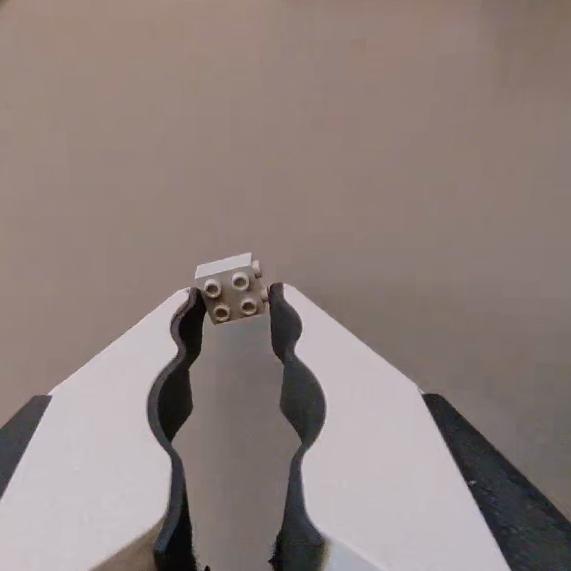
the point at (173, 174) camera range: 162 mm
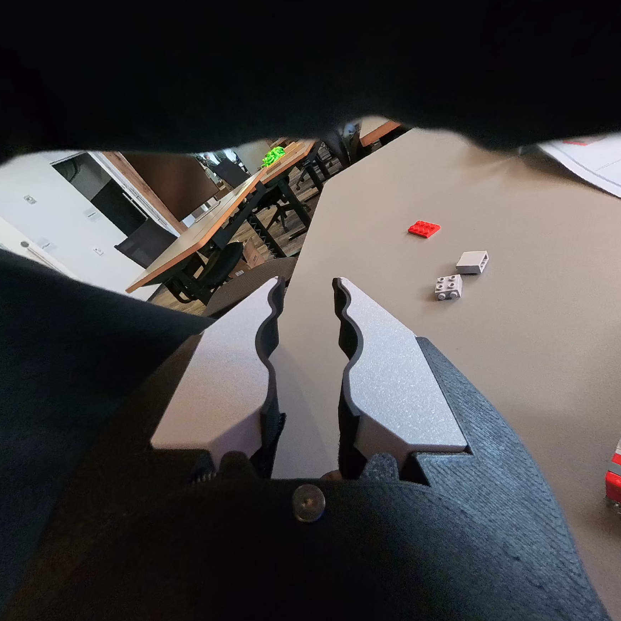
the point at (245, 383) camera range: 78 mm
